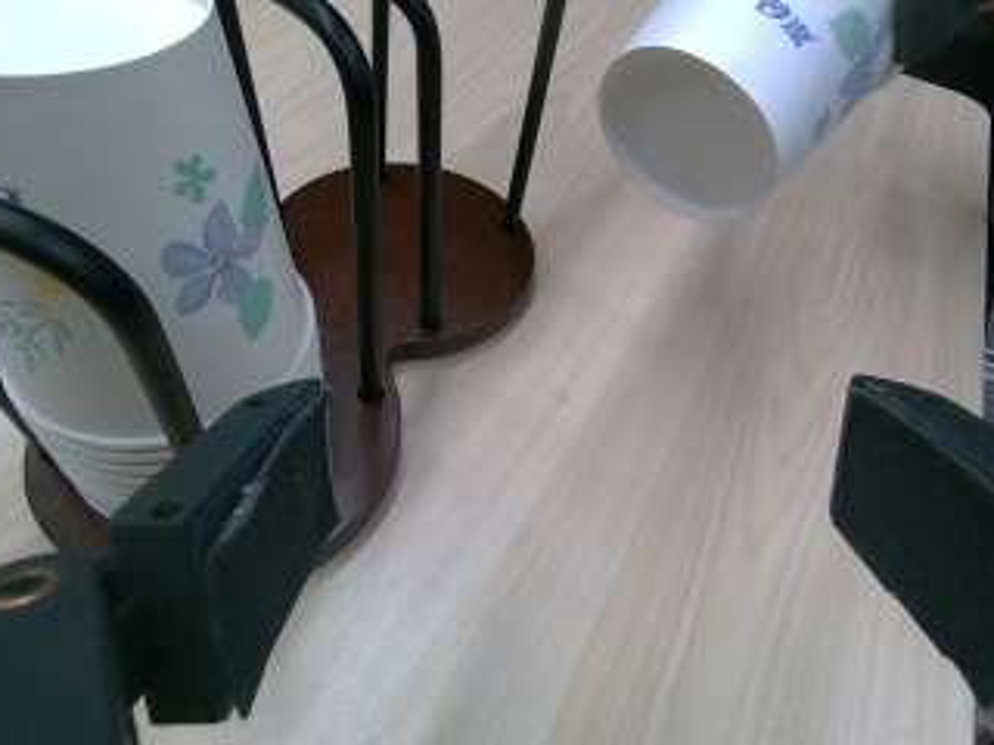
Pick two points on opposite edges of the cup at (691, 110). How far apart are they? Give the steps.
True size ≈ 6.5 cm
Edge pixels: (601, 110), (852, 110)
Apparent size = 852 - 601 = 251 px
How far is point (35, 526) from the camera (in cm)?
18.9
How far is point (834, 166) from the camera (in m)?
0.373
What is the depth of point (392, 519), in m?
0.205
